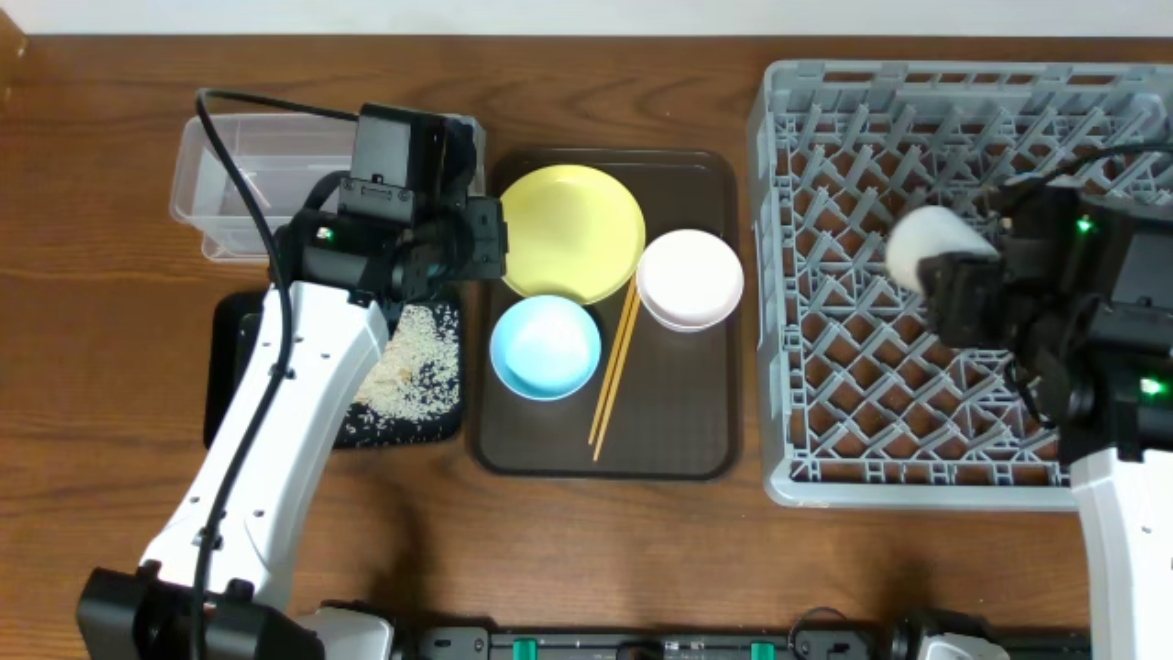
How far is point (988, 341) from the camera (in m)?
0.632
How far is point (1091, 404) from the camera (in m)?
0.467
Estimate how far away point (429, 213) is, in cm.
62.3
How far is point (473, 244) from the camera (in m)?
0.671
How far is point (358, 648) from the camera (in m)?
0.632
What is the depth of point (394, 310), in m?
0.533
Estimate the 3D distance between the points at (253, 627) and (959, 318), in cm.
51.3
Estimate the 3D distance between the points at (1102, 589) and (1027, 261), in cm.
26.3
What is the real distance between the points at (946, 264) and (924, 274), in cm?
7.3
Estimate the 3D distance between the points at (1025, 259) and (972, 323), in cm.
6.3
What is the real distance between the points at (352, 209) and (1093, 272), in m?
0.470
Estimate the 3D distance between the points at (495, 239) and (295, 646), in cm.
34.0
